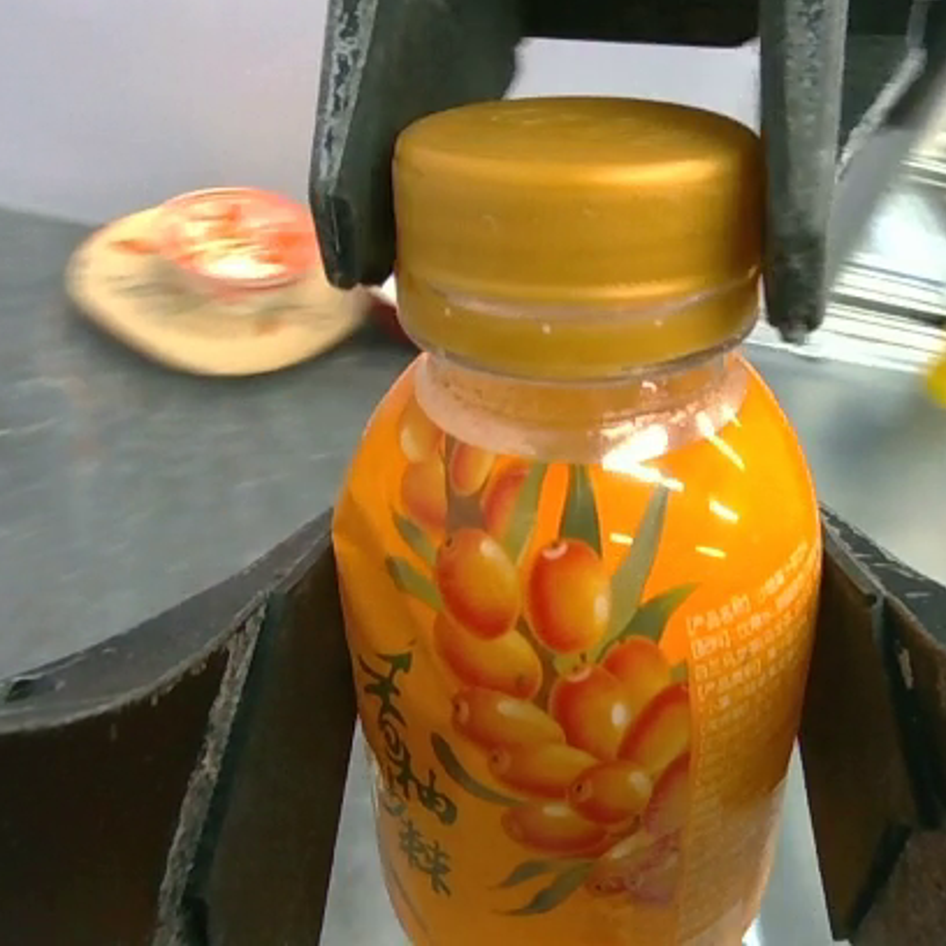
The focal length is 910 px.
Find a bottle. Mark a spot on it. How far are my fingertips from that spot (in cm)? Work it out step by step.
Where the fingertips would meet: pixel (578, 506), depth ≈ 14.9 cm
Bottle: pixel (578, 541), depth ≈ 9.1 cm
Ahead = object depth − fingertip depth = 9.1 − 14.9 = -5.8 cm
Right of the fingertips ≈ 0.1 cm
Down from the fingertips ≈ -0.4 cm
Straight-line distance = √(ahead² + right² + down²) = √((-5.8)² + 0.1² + (-0.4)²) = 5.8 cm
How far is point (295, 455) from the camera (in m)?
0.612
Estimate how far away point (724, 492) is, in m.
0.097
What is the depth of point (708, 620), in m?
0.094
